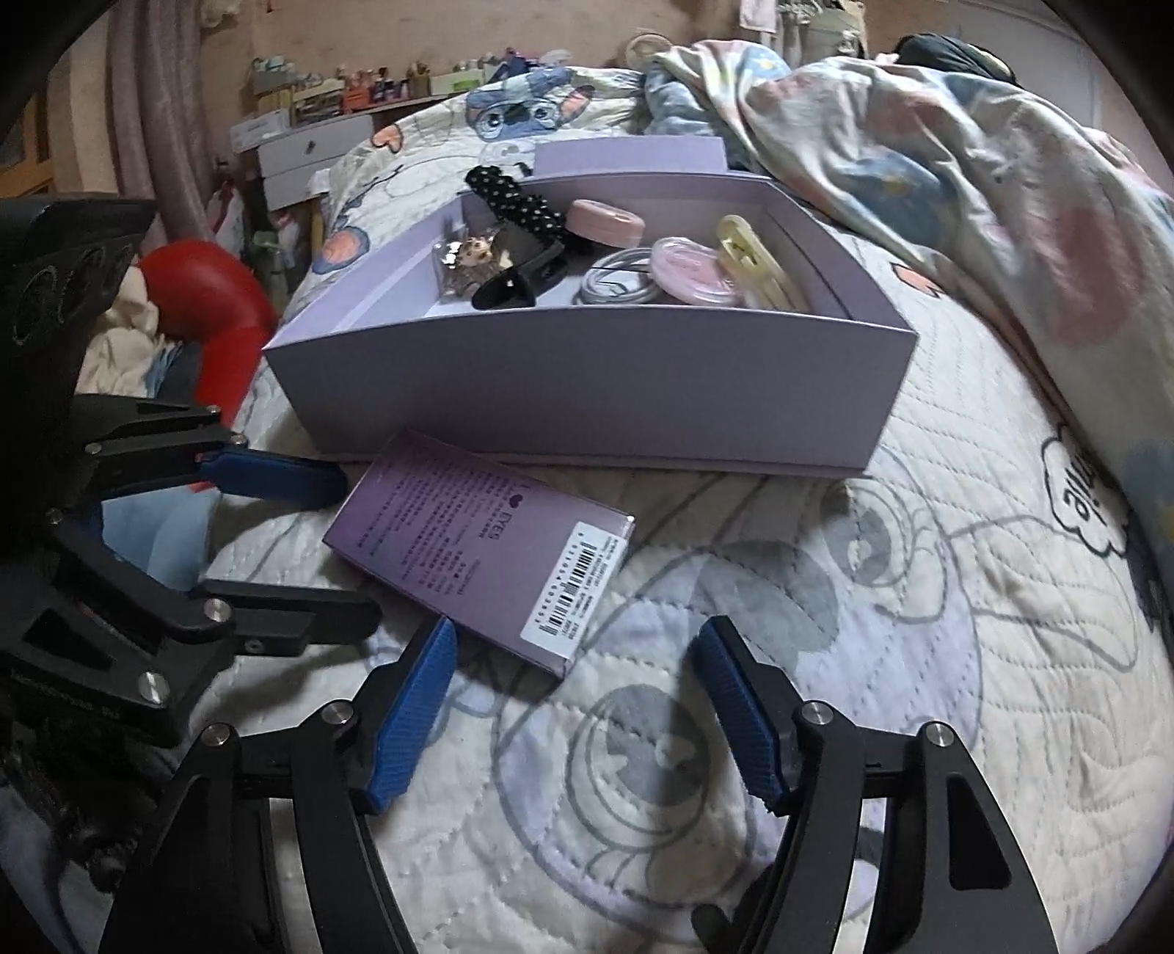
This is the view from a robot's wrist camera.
<question>From the quilted bed cover at column 532, row 816, in which camera directions and by how much does the barcode label at column 556, row 624 lie? Left/right, up/down, forward/back please. I need it in cm.</question>
<answer>0.6 cm to the right, then 4.8 cm up, then 2.1 cm forward.</answer>
<question>With respect to the camera, is the pink round compact at column 682, row 266 moved farther or closer when it's brought to the small purple carton at column 515, row 558?</question>
<answer>Closer.</answer>
<question>In screen terms, is the pink round compact at column 682, row 266 up or down from the barcode label at column 556, row 624?</question>
<answer>Up.</answer>
<question>is the small purple carton at column 515, row 558 down or up from the pink round compact at column 682, row 266 in the photo? one word answer</question>
<answer>Down.</answer>
<question>To place the lilac tray at column 556, row 382 at the barcode label at column 556, row 624, would a person move it down or up in the picture?</question>
<answer>Down.</answer>
<question>The pink round compact at column 682, row 266 is the target. Does the lilac tray at column 556, row 382 need to go farther from the camera or closer to it to reach it? Answer with one word.</question>
<answer>Farther.</answer>
